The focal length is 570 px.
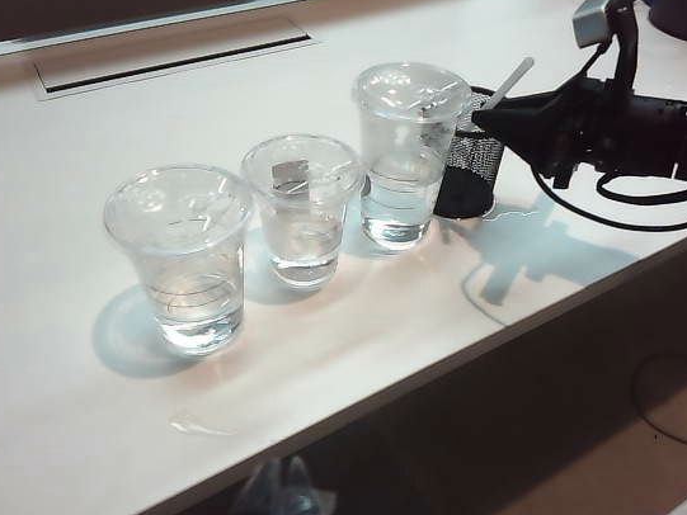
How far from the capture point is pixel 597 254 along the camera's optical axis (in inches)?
21.48

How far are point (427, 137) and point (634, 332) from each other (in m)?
1.255

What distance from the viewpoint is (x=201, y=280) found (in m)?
0.381

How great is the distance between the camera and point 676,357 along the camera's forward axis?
4.662 ft

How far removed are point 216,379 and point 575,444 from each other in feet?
3.446

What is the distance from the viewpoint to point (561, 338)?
145.2 centimetres

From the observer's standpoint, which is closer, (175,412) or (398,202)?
(175,412)

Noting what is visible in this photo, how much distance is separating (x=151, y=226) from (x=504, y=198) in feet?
1.232

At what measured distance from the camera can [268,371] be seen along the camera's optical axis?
436 mm

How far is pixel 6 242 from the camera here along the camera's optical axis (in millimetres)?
523

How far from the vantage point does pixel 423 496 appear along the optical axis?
3.764 feet

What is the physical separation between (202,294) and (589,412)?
1.161 m

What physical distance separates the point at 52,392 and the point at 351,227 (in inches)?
11.32

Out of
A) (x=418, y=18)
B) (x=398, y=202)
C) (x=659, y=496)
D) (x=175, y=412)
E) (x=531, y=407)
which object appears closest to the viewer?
(x=175, y=412)

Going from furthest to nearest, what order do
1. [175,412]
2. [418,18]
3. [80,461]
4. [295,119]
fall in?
1. [418,18]
2. [295,119]
3. [175,412]
4. [80,461]

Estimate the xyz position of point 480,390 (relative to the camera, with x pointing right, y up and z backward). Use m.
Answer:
(0.315, -0.305, -1.333)

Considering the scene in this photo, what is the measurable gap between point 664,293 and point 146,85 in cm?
143.5

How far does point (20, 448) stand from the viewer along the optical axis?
0.384 m

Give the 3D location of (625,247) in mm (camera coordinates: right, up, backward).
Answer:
(268, 9, -553)

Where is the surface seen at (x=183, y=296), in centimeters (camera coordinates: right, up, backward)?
(-10.8, -2.6, -38.8)

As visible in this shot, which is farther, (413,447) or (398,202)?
(413,447)

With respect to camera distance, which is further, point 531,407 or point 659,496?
point 531,407

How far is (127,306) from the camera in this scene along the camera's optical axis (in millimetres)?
475
